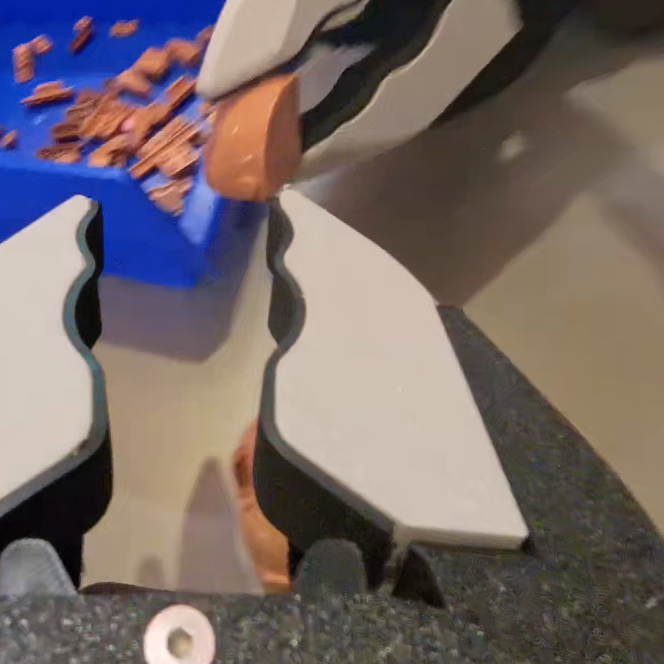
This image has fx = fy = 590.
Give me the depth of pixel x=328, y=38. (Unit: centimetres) approx. 19.4 cm
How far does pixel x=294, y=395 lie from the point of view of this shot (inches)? approx. 3.2 in
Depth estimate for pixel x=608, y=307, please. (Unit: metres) approx. 0.266 m
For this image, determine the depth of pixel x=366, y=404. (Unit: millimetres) approx. 82 mm
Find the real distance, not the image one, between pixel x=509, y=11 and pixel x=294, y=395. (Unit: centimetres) approx. 15.2 cm
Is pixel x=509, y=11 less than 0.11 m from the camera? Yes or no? no
